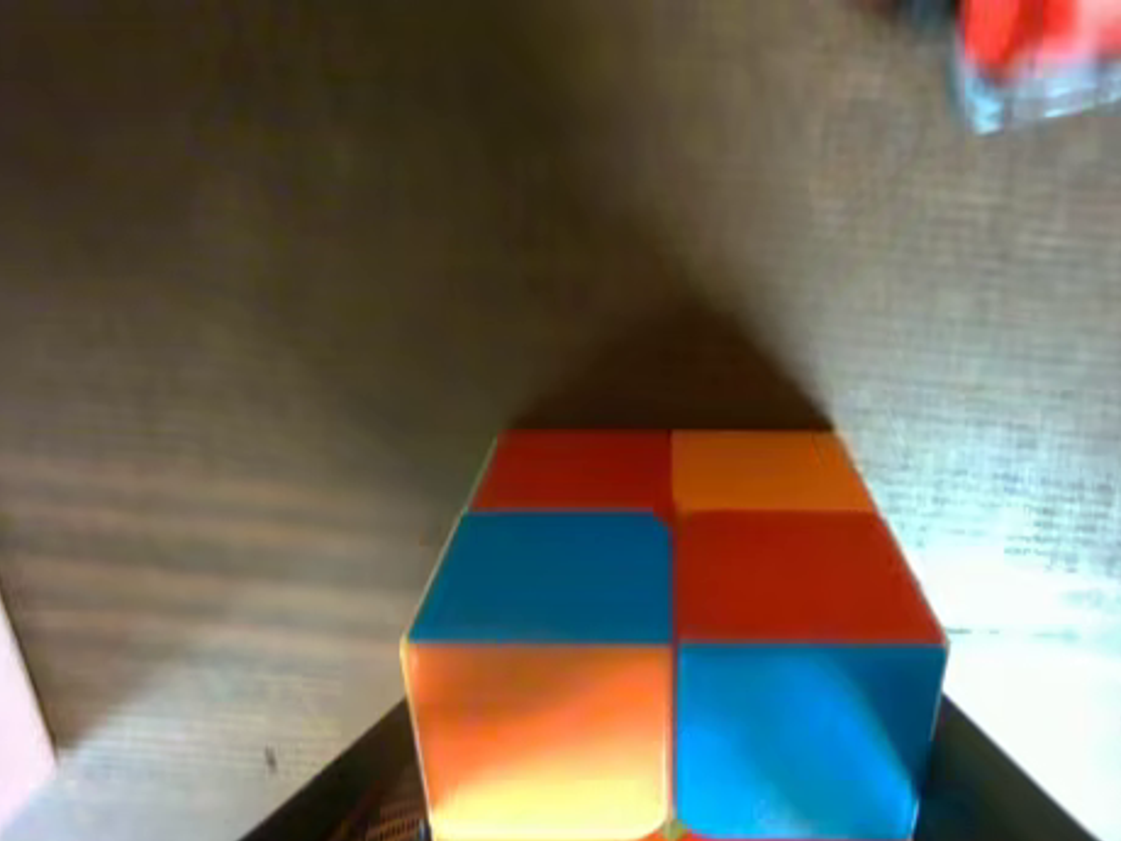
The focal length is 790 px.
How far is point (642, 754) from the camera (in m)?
0.075
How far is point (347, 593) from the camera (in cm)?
12.9
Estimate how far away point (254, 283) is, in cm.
10.8
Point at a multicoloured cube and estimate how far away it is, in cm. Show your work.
Location: (678, 642)
Edge pixels: (403, 654), (944, 654)
Span in pixels = 944 - 403 = 541 px
True span ≈ 4.9 cm
Depth = focal length × true span / span in pixels = 790 × 4.9 / 541 = 7.2 cm
